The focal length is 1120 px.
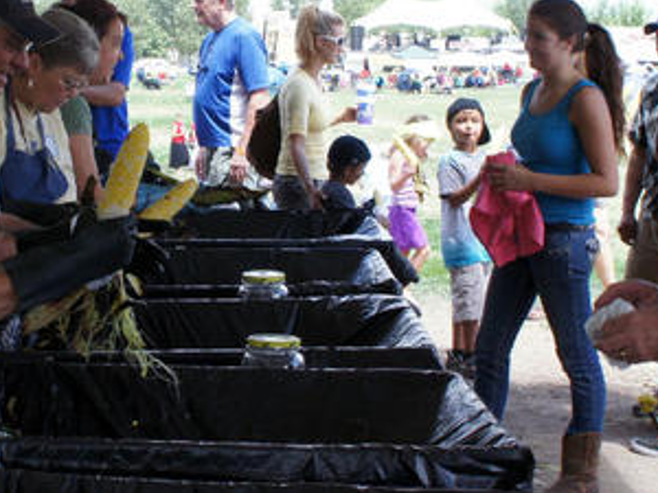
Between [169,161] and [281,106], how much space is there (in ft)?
27.3

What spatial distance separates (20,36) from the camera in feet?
8.82

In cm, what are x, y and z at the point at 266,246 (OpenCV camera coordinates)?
(-22, 0, 384)

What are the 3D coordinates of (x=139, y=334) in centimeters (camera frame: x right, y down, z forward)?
(-46, 21, 271)

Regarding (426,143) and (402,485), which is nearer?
(402,485)

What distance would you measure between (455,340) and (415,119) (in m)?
2.47

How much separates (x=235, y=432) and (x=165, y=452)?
56cm

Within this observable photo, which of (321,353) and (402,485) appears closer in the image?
(402,485)

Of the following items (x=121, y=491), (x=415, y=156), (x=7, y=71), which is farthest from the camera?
(x=415, y=156)

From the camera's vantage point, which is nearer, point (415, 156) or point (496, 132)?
point (415, 156)

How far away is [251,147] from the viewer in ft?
18.8

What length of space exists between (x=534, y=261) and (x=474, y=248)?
2.00 m

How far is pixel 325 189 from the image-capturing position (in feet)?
17.0

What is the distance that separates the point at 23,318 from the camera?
2.75m

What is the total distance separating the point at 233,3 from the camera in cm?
592

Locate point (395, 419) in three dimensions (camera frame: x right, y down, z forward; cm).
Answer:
(13, 35, 234)

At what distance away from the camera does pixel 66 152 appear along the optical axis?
11.7 feet

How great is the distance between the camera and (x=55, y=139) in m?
3.45

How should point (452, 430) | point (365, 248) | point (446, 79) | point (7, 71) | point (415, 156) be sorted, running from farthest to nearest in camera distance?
1. point (446, 79)
2. point (415, 156)
3. point (365, 248)
4. point (7, 71)
5. point (452, 430)

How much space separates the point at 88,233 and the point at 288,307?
0.99m

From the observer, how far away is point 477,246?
245 inches

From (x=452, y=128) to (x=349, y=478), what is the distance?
15.0 ft

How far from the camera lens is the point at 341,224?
4391mm
